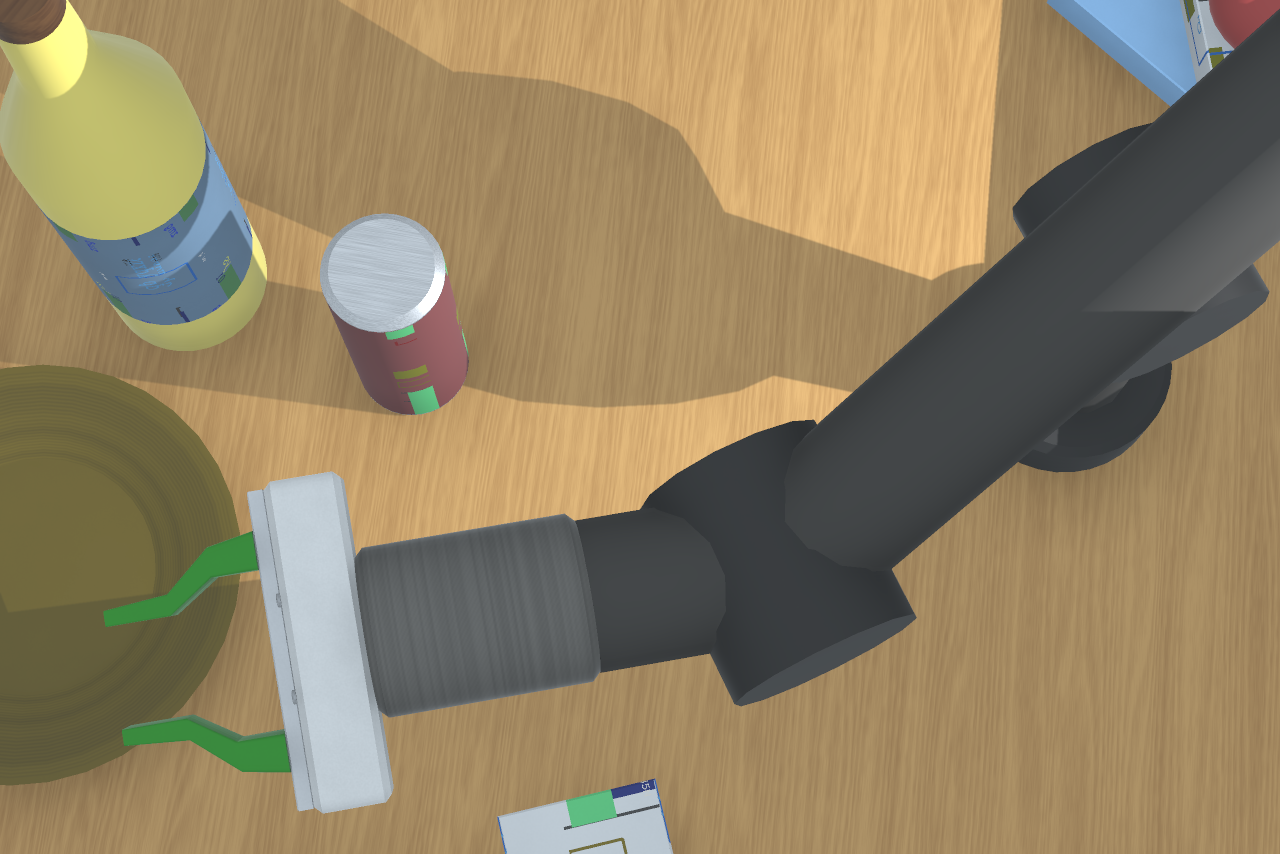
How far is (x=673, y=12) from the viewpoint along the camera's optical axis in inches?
41.67

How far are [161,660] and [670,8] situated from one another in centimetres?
40.9

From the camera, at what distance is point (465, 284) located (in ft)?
3.34

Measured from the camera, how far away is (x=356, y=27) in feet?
3.46

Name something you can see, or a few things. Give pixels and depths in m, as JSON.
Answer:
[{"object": "can", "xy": [396, 312], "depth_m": 0.873}]

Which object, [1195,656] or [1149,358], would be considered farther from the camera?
[1195,656]

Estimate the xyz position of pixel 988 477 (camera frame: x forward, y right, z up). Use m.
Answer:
(0.712, 0.119, -0.017)

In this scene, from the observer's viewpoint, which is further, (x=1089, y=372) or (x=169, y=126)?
(x=169, y=126)

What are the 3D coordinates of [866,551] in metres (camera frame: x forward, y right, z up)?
(0.720, 0.078, -0.043)

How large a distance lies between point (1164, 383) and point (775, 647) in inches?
13.17

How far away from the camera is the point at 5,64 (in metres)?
1.05

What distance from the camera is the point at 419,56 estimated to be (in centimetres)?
105.2

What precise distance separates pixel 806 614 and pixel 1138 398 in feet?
1.03

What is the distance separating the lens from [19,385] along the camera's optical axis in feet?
3.24

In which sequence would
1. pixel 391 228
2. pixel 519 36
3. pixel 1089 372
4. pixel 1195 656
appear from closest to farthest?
pixel 1089 372, pixel 391 228, pixel 1195 656, pixel 519 36

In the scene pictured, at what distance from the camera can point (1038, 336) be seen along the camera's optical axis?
68.0cm

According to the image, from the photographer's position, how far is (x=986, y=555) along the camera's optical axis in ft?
3.22

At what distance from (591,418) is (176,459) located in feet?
0.64
